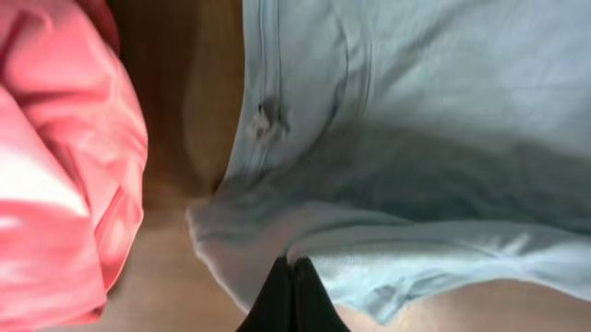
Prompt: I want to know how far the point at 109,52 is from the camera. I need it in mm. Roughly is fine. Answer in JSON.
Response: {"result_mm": 137}

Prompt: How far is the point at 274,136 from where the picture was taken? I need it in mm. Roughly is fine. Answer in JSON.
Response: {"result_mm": 197}

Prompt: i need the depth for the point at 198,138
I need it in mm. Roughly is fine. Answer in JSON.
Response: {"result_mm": 195}

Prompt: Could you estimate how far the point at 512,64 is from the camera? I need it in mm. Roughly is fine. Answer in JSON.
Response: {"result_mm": 204}

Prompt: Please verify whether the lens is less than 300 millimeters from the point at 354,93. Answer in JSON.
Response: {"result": true}

